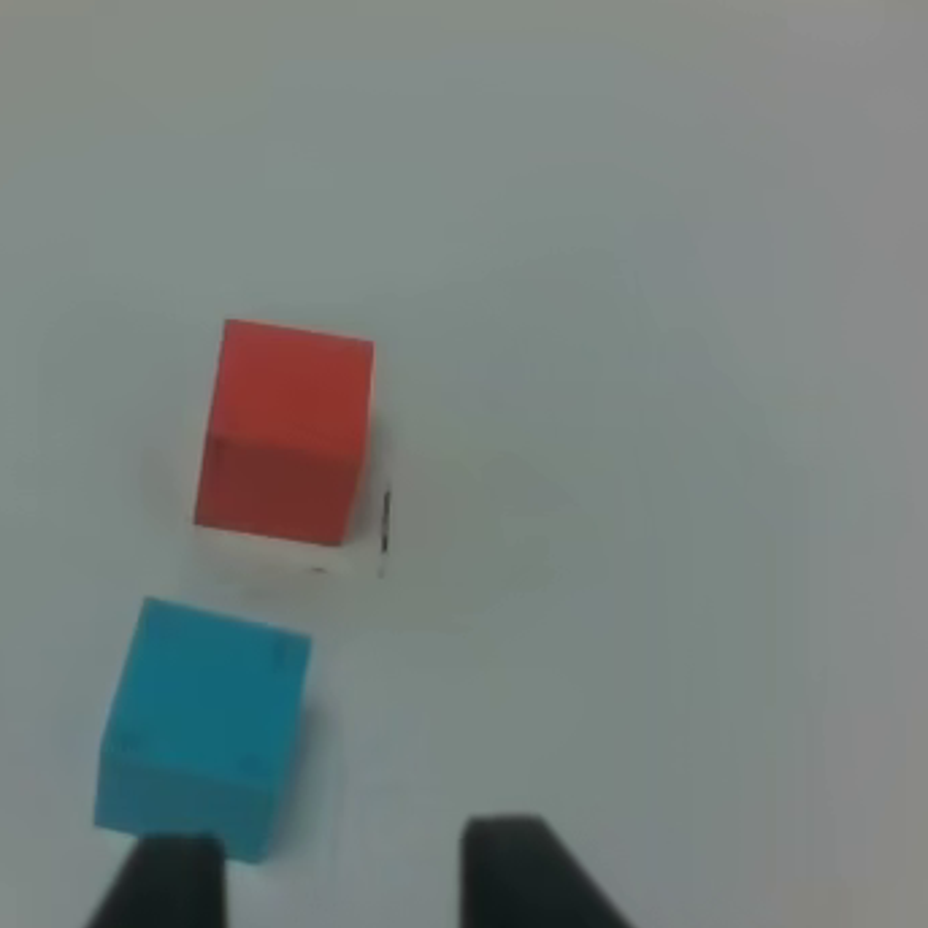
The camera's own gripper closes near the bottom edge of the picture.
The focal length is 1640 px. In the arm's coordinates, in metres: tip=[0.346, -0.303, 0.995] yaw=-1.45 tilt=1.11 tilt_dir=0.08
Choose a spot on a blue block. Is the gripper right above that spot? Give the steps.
Blue block: at (198, 750)
Spot straight below the gripper: below the image
Gap right in the image ≈ 0.004 m
Gap up in the image ≈ 0.135 m
Image right, in the arm's axes = (cos(yaw), sin(yaw)) = (cos(-1.45), sin(-1.45)) = (0.121, -0.993)
Image up, in the arm's axes = (-sin(yaw), cos(yaw)) = (0.993, 0.121)
Move = gap right × image right + gap up × image up = 0.004 × (0.121, -0.993) + 0.135 × (0.993, 0.121) = (0.135, 0.012) m
Goal = tip + move = (0.346, -0.303) + (0.135, 0.012) = (0.481, -0.291) m
Distance to move = √(0.135² + 0.012²) = 0.136 m
Lined up (within 0.02 m)? 0.136 ≥ 0.02, so no
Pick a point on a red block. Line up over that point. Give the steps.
Red block: at (288, 423)
Spot straight below the gripper: below the image
Gap right in the image ≈ 0.024 m
Gap up in the image ≈ 0.225 m
Image right, in the arm's axes = (cos(yaw), sin(yaw)) = (cos(-1.45), sin(-1.45)) = (0.121, -0.993)
Image up, in the arm's axes = (-sin(yaw), cos(yaw)) = (0.993, 0.121)
Move = gap right × image right + gap up × image up = 0.024 × (0.121, -0.993) + 0.225 × (0.993, 0.121) = (0.226, 0.003) m
Goal = tip + move = (0.346, -0.303) + (0.226, 0.003) = (0.572, -0.300) m
Distance to move = √(0.226² + 0.003²) = 0.226 m
Lined up already (within 0.02 m)? 0.226 ≥ 0.02, so no
